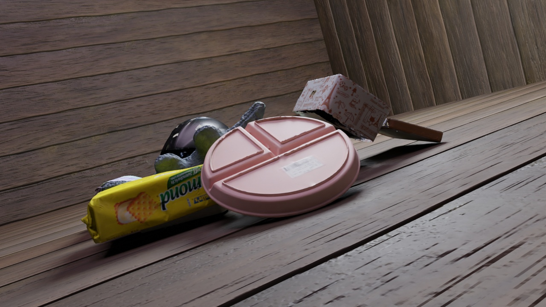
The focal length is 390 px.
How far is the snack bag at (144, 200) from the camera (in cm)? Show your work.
Edge pixels: (81, 220), (203, 189)
Physical span ~ 20.4 cm
Apparent span = sqrt((203 - 81)**2 + (220 - 189)**2) = 126 px
Distance = focal length * physical span / apparent span = 390 * 20.4 / 126 = 63.1 cm
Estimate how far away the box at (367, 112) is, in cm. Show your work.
Edge pixels: (307, 84), (440, 142)
Physical span ~ 30.2 cm
Apparent span = sqrt((440 - 307)**2 + (142 - 84)**2) = 145 px
Distance = focal length * physical span / apparent span = 390 * 30.2 / 145 = 81.2 cm
